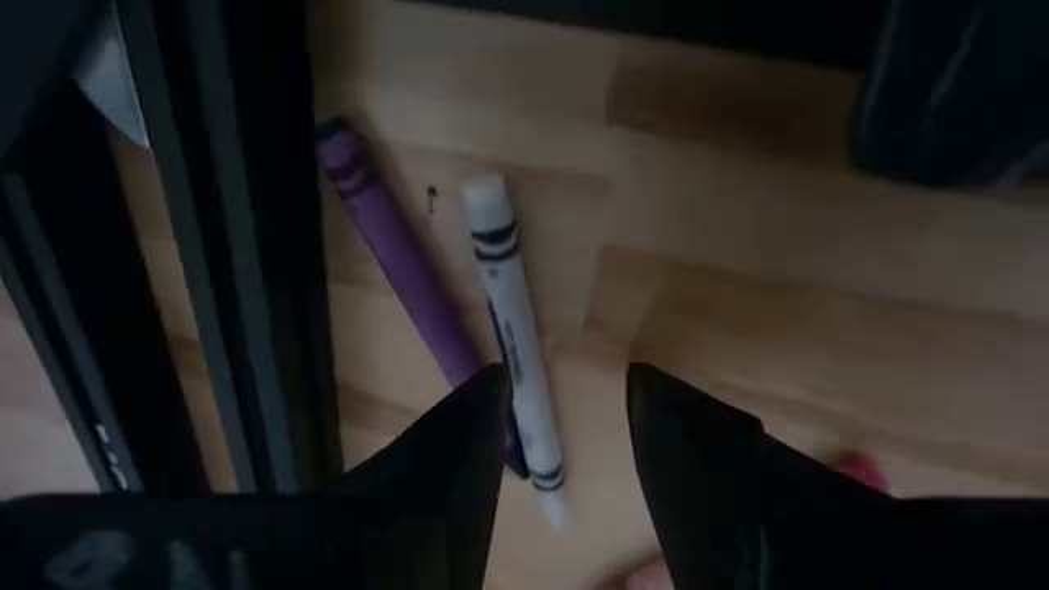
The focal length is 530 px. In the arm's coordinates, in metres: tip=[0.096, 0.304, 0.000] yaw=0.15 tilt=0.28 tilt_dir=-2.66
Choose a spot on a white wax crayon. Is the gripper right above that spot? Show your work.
White wax crayon: at (512, 351)
Where the gripper would land: (580, 384)
Offset right in the picture: about -0.013 m
Offset up in the picture: about 0.009 m
Picture right, in the arm's axes = (cos(yaw), sin(yaw)) = (cos(0.15), sin(0.15)) = (0.989, 0.149)
Picture up, in the arm's axes = (-sin(yaw), cos(yaw)) = (-0.149, 0.989)
Move = offset right * picture right + offset up * picture up = -0.013 * (0.989, 0.149) + 0.009 * (-0.149, 0.989) = (-0.014, 0.007) m
Goal = tip + move = (0.096, 0.304) + (-0.014, 0.007) = (0.082, 0.311) m
Distance to move = sqrt((-0.014)^2 + 0.007^2) = 0.016 m
Lined up (within 0.02 m)? 0.016 < 0.02, so yes
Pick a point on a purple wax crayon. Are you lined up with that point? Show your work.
Purple wax crayon: at (402, 285)
Where the gripper would land: (580, 384)
Offset right in the picture: about -0.035 m
Offset up in the picture: about 0.021 m
Picture right, in the arm's axes = (cos(yaw), sin(yaw)) = (cos(0.15), sin(0.15)) = (0.989, 0.149)
Picture up, in the arm's axes = (-sin(yaw), cos(yaw)) = (-0.149, 0.989)
Move = offset right * picture right + offset up * picture up = -0.035 * (0.989, 0.149) + 0.021 * (-0.149, 0.989) = (-0.038, 0.016) m
Goal = tip + move = (0.096, 0.304) + (-0.038, 0.016) = (0.058, 0.320) m
Distance to move = sqrt((-0.038)^2 + 0.016^2) = 0.041 m
Lined up (within 0.02 m)? 0.041 >= 0.02, so no
